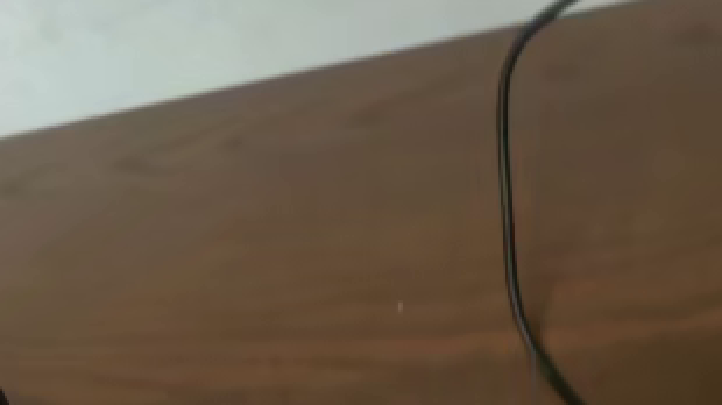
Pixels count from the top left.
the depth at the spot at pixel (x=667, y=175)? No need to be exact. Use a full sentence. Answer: The spot at pixel (x=667, y=175) sits 38 centimeters from the camera.
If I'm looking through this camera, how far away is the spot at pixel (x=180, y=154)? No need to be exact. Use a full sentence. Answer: The range from the camera to the spot at pixel (x=180, y=154) is 58 centimeters.
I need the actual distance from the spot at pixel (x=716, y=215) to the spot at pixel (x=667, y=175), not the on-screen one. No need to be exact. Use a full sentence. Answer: The 3D distance between the spot at pixel (x=716, y=215) and the spot at pixel (x=667, y=175) comes to 4 centimeters.
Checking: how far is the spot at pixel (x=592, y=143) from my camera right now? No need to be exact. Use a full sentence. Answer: The spot at pixel (x=592, y=143) has a depth from the camera of 43 centimeters.
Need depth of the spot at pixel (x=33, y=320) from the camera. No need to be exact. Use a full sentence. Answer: Seen from the camera, the spot at pixel (x=33, y=320) lies at a depth of 46 centimeters.
